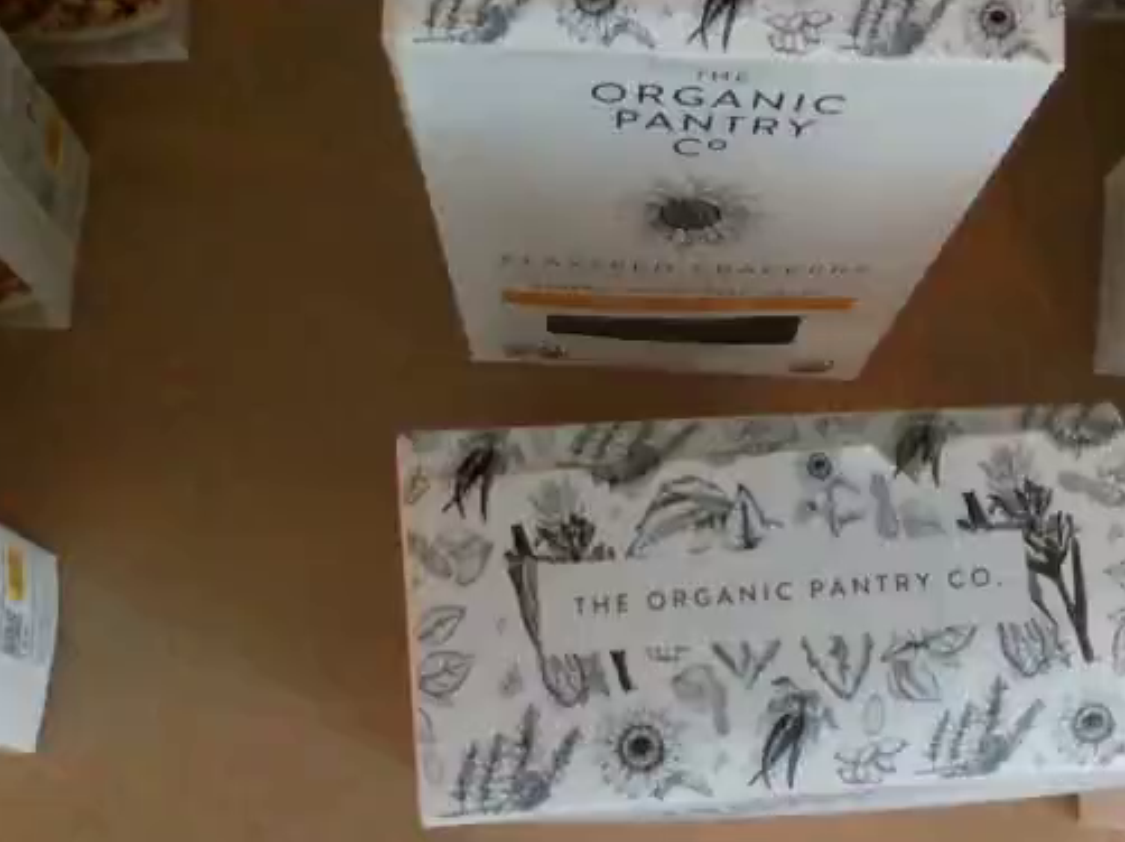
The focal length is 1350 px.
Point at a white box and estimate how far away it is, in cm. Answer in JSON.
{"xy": [682, 180], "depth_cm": 28.4}
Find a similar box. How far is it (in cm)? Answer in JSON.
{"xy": [767, 616], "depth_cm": 21.3}
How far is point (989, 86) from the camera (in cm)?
24.5
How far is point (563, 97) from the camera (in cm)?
25.3
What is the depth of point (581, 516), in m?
0.217
